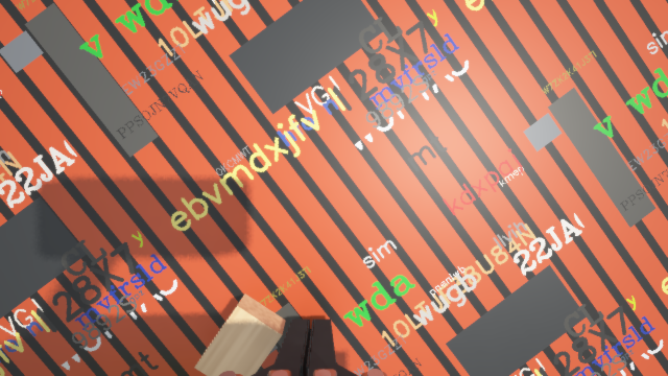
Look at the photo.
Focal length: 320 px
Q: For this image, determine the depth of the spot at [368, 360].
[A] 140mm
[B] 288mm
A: A
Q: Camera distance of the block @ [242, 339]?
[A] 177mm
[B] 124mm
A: B
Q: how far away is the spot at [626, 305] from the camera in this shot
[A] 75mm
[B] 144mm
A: B
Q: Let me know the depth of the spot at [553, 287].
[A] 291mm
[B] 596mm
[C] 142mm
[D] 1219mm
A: C
